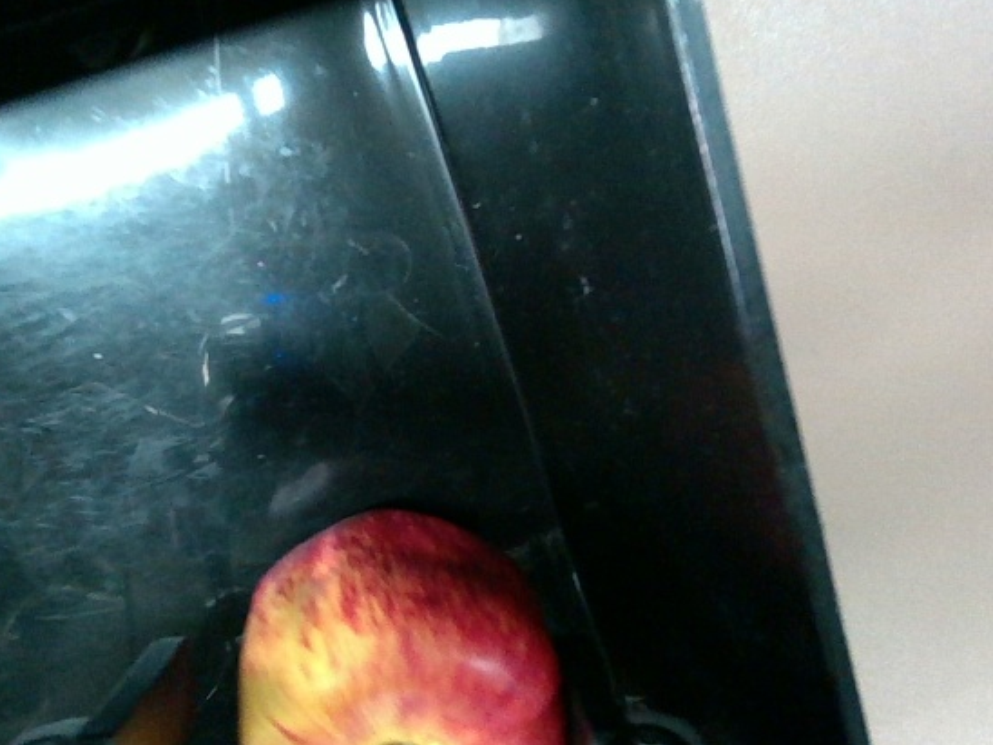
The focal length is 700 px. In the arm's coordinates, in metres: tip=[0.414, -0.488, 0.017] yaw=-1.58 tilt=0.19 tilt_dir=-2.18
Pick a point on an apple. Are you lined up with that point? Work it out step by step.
Apple: at (397, 673)
Spot straight below the gripper: (374, 659)
Offset right in the picture ≈ 0.001 m
Offset up in the picture ≈ 0.027 m
Picture right, in the arm's axes = (cos(yaw), sin(yaw)) = (cos(-1.58), sin(-1.58)) = (-0.009, -1.000)
Picture up, in the arm's axes = (-sin(yaw), cos(yaw)) = (1.000, -0.009)
Move = offset right × picture right + offset up × picture up = 0.001 × (-0.009, -1.000) + 0.027 × (1.000, -0.009) = (0.027, -0.001) m
Target = tip + move = (0.414, -0.488) + (0.027, -0.001) = (0.441, -0.489) m
Length of the move = √(0.027² + (-0.001)²) = 0.027 m
Lined up (within 0.02 m)? 0.027 ≥ 0.02, so no
